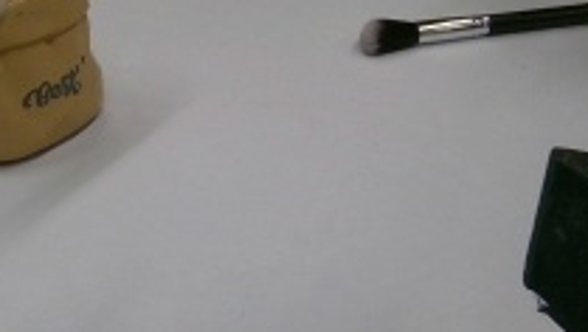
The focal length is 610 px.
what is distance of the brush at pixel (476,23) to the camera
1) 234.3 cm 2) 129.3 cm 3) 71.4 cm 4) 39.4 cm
4) 39.4 cm
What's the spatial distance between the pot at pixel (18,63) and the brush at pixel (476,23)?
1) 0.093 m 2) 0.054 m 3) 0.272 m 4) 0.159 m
3) 0.272 m
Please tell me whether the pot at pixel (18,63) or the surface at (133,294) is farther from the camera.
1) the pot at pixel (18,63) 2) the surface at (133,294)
1) the pot at pixel (18,63)
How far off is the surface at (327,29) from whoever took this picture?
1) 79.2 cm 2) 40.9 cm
2) 40.9 cm
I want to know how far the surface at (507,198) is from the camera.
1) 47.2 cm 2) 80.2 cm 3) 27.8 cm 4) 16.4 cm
3) 27.8 cm
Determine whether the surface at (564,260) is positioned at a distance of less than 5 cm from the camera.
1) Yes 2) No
2) No
